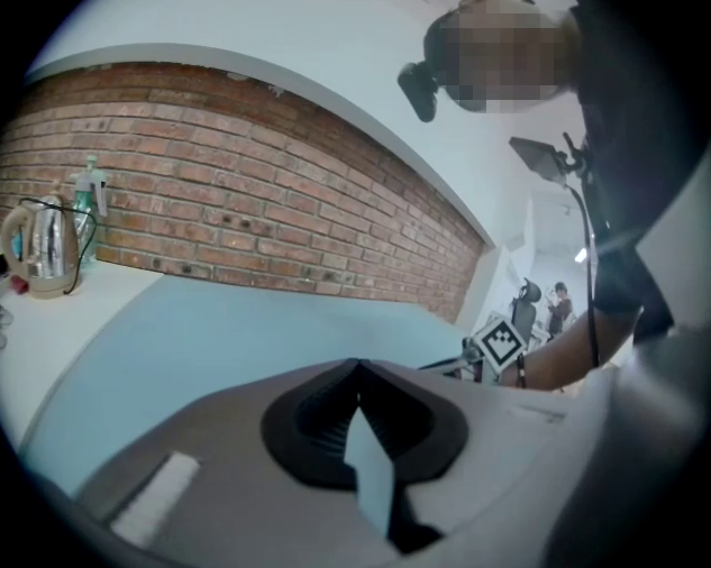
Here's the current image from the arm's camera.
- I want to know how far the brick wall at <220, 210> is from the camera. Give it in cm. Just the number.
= 40
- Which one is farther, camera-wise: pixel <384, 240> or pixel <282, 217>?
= pixel <384, 240>
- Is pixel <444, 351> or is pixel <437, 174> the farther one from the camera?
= pixel <437, 174>
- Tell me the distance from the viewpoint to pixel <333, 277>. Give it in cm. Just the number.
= 68
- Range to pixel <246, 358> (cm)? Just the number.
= 26
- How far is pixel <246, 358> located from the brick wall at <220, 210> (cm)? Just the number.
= 43
